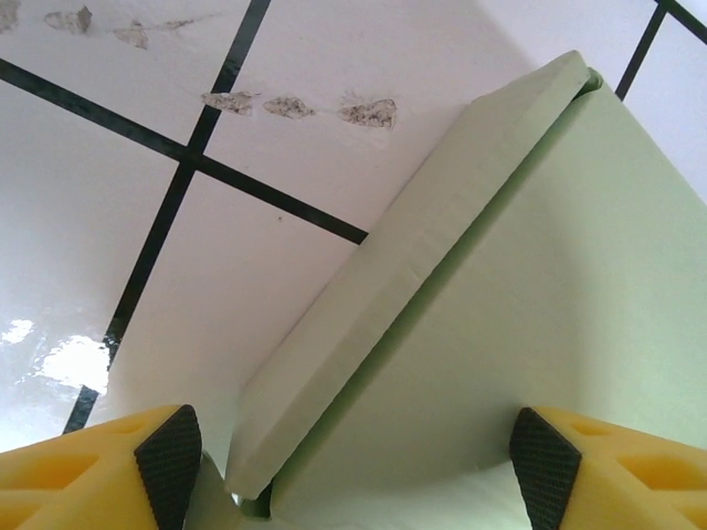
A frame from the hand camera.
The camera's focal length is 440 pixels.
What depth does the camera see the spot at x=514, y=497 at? Maybe 9.5 cm.
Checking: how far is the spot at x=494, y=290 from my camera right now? Its depth is about 8.3 cm.
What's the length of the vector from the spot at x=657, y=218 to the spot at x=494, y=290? The distance is about 3.9 cm.
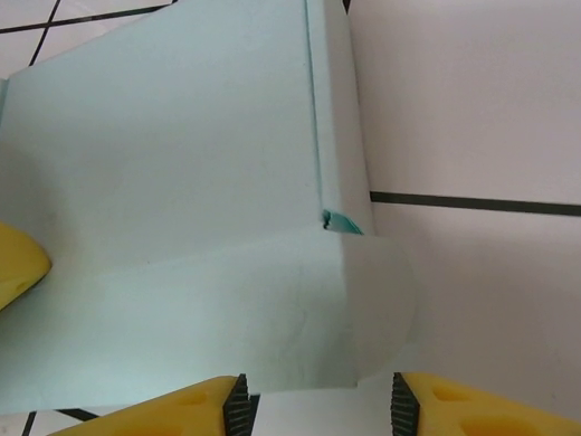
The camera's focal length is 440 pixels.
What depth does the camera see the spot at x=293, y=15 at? Maybe 14.5 cm.
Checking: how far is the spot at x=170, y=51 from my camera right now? Its depth is about 16.4 cm.
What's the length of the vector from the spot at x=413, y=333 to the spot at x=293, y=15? The distance is about 10.9 cm.
